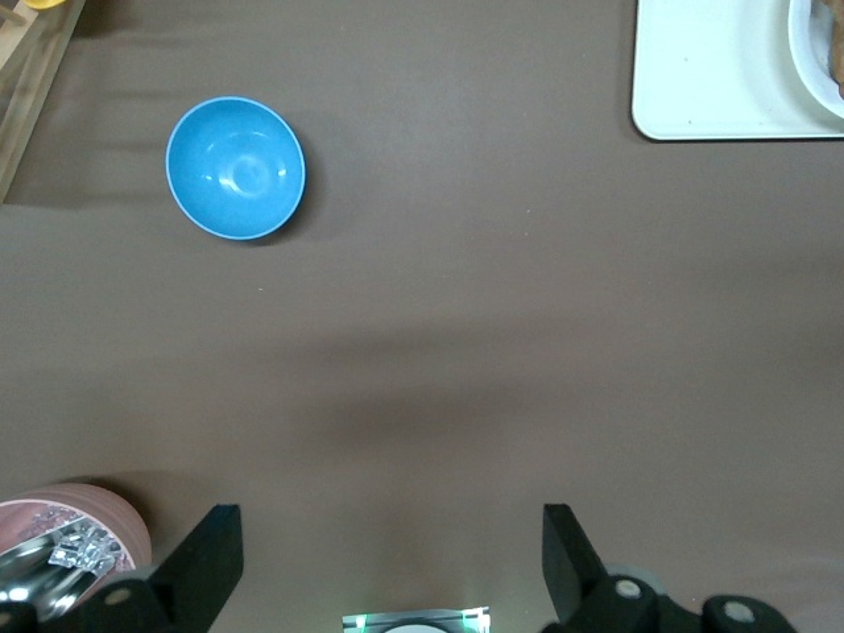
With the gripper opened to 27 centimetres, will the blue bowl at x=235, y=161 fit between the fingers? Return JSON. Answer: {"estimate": true}
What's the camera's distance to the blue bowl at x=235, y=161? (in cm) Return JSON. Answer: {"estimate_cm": 52.7}
